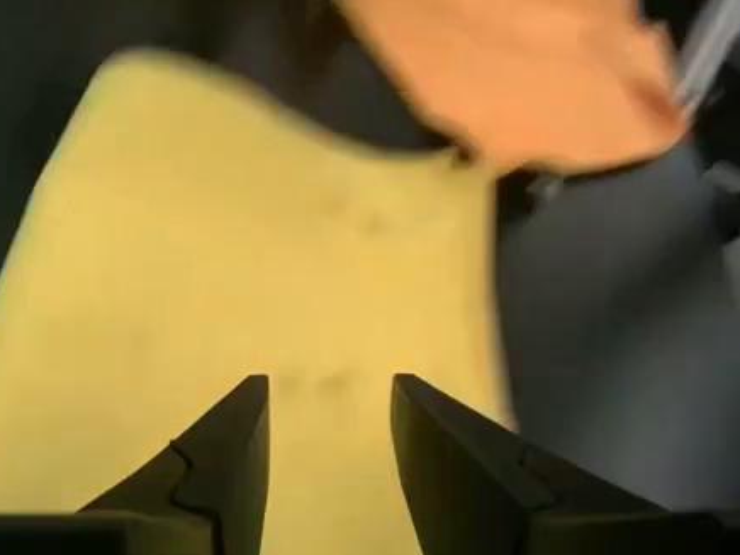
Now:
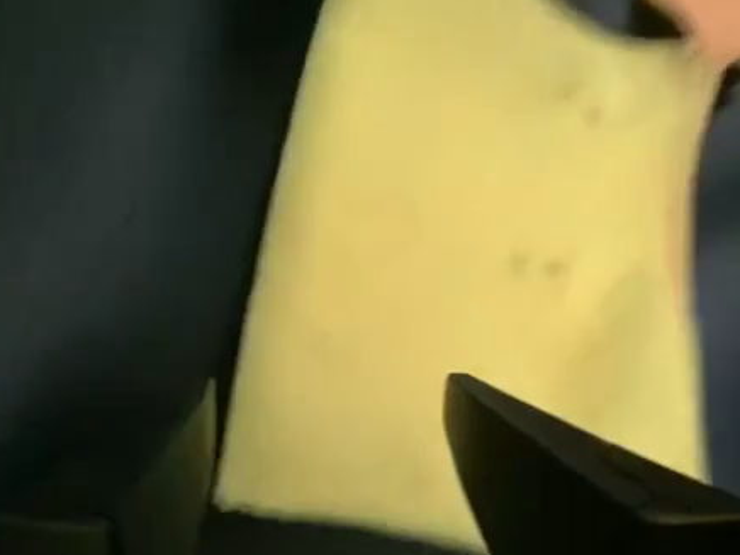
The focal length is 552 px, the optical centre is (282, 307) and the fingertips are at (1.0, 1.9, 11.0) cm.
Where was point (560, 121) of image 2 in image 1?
[332, 235]
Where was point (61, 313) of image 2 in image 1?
out of view
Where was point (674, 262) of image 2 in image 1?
[479, 366]
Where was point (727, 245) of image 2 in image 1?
[537, 343]
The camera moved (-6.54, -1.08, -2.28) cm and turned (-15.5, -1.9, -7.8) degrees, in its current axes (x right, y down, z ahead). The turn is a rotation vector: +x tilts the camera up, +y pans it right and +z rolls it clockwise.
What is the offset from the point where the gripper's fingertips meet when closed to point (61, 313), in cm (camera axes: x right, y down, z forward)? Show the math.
Same point in image 1: out of view, so can't triangulate
Depth ≈ 14.7 cm
Right of the camera = (x − centre x) × depth / focal length = (61 − 282) × 14.7 / 552 = -5.9 cm
Down from the camera = (y − centre y) × depth / focal length = (313 − 307) × 14.7 / 552 = 0.2 cm
Offset = (right, down, depth) − fingertips = (-5.9, 0.2, 14.7) − (1.0, 1.9, 11.0) = (-6.9, -1.7, 3.7) cm
If I closed now, would that point be between the fingertips? no
